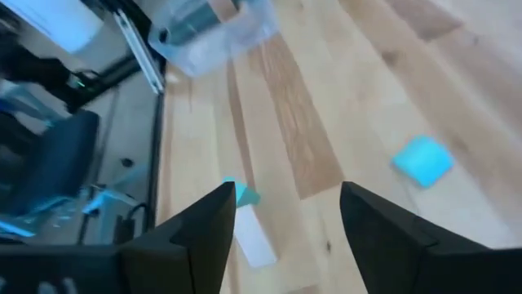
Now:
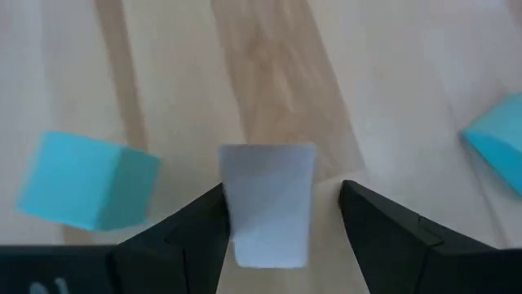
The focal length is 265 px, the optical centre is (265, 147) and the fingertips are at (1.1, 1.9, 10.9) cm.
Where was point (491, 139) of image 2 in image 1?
[405, 162]
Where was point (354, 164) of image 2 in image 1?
[340, 180]
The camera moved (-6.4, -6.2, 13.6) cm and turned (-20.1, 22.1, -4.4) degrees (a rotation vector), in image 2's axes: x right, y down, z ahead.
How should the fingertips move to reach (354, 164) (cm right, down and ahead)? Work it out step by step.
In image 1: (340, 180)
Lens distortion: small
Corrected for the turn = (340, 180) rotated by (20.1, -22.1, 4.4) degrees = (236, 87)
Parallax in x = 236 - 354 = -118 px
Pixels from centre = 236 - 265 = -29 px
Depth = (focal length × move right - pixels from centre × move ahead) / parallax = (265 × (-6.4) - (-29) × 13.6) / (-118) = (-1696 - (-394.4)) / (-118) = -1301.6 / (-118) = 11.0 cm
Right of the camera = (x - centre x) × depth / focal length = (354 - 265) × 11.0 / 265 = 3.7 cm
Down from the camera = (y - centre y) × depth / focal length = (164 - 147) × 11.0 / 265 = 0.7 cm
From the fingertips = (right, down, depth) - fingertips = (3.7, 0.7, 11.0) - (1.1, 1.9, 10.9) = (2.6, -1.2, 0.1) cm
Would the fingertips close on that exact spot? maybe
